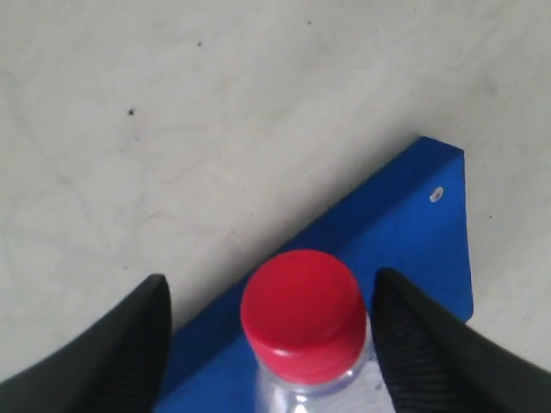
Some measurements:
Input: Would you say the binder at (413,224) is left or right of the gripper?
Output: right
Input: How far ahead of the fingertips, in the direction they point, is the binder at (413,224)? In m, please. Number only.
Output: 0.068
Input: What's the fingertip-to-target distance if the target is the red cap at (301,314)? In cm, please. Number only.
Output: 1.8
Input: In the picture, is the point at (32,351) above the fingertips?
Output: no
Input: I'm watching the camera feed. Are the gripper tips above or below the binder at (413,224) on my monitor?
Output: below
